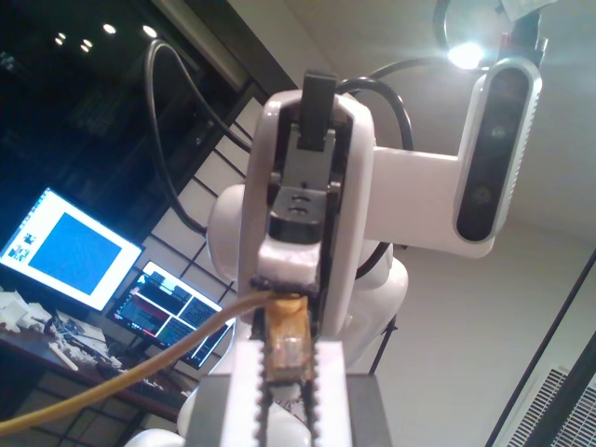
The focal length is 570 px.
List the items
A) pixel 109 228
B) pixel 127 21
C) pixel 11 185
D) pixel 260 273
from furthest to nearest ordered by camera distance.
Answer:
1. pixel 127 21
2. pixel 11 185
3. pixel 109 228
4. pixel 260 273

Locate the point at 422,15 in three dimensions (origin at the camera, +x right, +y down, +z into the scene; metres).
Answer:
(0.563, -0.971, 2.616)

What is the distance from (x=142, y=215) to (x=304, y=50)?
139.6 cm

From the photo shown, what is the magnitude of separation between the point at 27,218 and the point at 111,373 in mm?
681

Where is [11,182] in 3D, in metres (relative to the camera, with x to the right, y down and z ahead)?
(-1.496, -0.238, 2.984)

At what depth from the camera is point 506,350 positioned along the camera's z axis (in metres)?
3.230

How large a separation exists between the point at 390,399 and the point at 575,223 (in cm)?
149.0

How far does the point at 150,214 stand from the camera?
3493 millimetres

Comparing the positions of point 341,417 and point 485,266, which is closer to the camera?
point 341,417

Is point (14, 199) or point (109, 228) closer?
point (109, 228)

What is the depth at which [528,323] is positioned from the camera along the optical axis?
10.659 feet

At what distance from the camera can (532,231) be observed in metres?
3.571

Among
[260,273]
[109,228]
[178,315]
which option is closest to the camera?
[260,273]

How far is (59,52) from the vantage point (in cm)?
308.0

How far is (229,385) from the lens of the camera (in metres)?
0.116

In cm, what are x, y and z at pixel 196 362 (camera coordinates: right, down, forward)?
(-53.3, 70.3, 297.4)

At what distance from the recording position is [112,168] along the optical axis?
130.92 inches

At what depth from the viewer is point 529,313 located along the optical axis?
3278 mm

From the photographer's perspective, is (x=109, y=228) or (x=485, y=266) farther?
(x=485, y=266)

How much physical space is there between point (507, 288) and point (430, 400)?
820 millimetres

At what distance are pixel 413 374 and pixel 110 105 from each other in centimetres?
238.8

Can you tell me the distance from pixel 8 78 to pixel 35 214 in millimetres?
1102

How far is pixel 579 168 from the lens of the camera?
2855 mm
